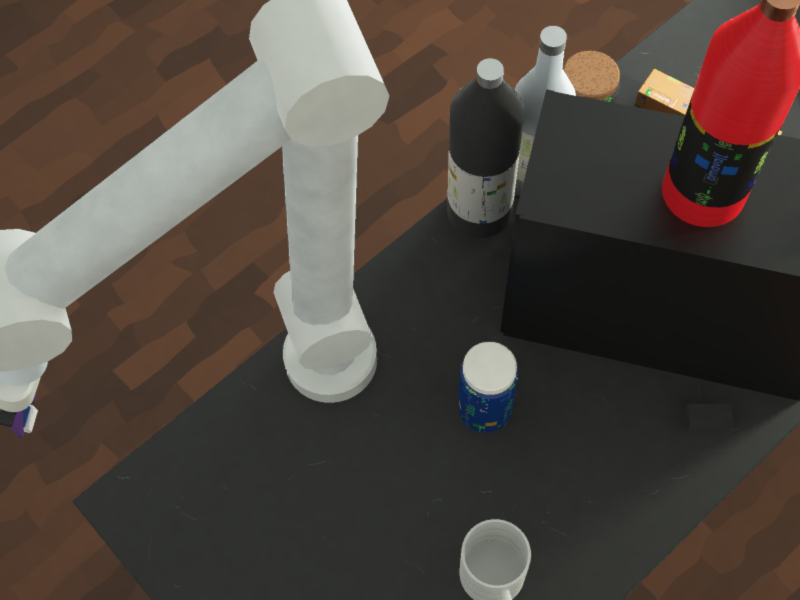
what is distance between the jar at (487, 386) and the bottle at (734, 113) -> 0.43 meters
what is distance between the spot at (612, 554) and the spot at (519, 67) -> 1.38 meters
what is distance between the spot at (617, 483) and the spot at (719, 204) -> 0.40 meters
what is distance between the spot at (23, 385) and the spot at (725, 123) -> 0.73 meters
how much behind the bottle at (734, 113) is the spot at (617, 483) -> 0.37 meters
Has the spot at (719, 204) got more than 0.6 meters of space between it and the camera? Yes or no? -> yes
